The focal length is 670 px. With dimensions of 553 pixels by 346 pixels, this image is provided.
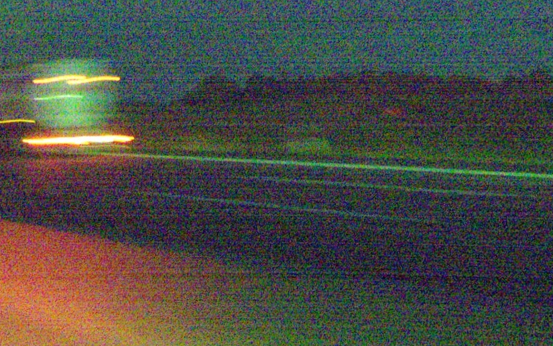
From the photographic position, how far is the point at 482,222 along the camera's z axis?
375 inches

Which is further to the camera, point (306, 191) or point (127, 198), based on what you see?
point (306, 191)

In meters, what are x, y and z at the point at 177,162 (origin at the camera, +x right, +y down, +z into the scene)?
(-3.07, -0.30, 20.38)

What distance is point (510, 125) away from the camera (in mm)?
25893

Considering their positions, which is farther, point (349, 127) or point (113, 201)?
point (349, 127)

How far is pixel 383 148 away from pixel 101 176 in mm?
10005

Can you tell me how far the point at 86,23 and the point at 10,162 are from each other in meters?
5.04

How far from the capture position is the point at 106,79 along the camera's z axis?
21689 millimetres

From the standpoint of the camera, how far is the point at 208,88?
38.8 metres

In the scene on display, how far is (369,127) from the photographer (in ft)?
93.3

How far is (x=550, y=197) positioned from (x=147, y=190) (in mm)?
7429

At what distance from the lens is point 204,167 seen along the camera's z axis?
61.0ft

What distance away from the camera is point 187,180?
610 inches

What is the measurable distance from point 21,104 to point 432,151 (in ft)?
49.2

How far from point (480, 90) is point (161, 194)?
24944 mm

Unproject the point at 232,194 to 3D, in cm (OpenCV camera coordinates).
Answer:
(-86, 38, 1275)

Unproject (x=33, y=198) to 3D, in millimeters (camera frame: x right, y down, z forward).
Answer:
(-4607, 485, 12409)

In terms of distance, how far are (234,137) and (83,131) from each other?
10797mm

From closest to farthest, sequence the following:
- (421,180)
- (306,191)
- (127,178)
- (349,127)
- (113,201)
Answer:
1. (113,201)
2. (306,191)
3. (421,180)
4. (127,178)
5. (349,127)

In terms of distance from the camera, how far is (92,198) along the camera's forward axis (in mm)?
12234

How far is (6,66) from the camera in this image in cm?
2405

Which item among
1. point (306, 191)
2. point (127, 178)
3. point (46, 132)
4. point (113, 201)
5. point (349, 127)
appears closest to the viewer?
point (113, 201)

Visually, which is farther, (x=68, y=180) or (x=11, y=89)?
(x=11, y=89)
